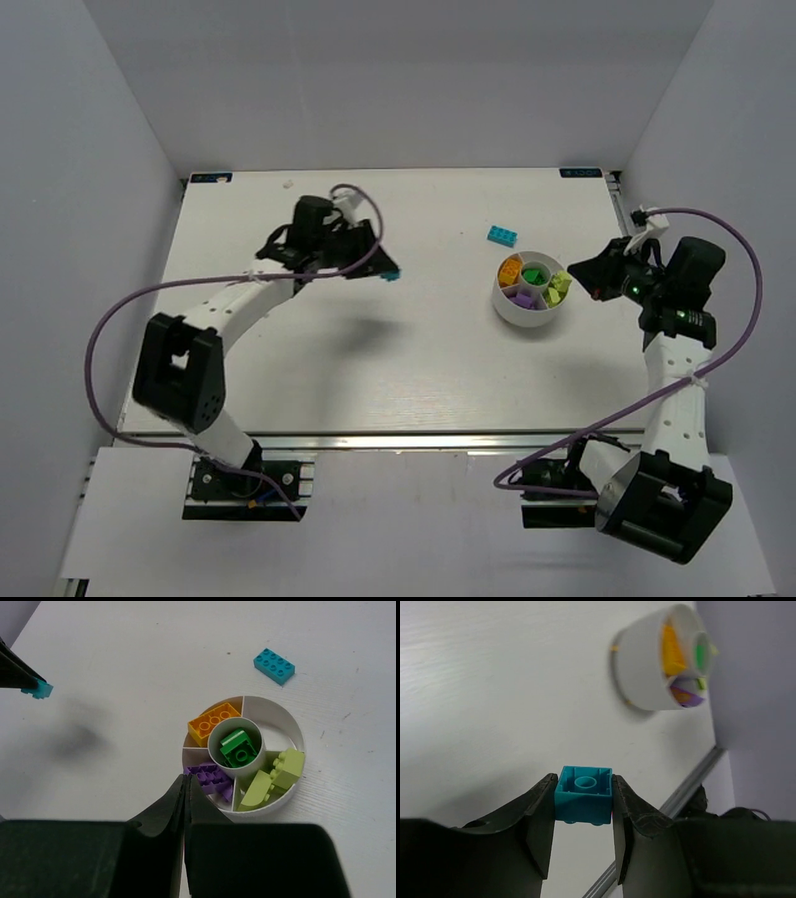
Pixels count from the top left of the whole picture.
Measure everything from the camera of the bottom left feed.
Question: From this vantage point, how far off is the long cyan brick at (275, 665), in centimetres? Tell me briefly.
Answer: From the viewpoint of this photo, the long cyan brick at (275, 665) is 39.2 cm away.

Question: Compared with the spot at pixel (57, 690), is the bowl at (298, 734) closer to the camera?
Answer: yes

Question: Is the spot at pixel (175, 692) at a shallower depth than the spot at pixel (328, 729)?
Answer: no

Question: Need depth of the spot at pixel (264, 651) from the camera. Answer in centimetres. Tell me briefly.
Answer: Measured from the camera, the spot at pixel (264, 651) is 41.0 cm away.

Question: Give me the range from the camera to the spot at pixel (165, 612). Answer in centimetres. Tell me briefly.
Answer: The camera sees the spot at pixel (165, 612) at a depth of 55.7 cm.

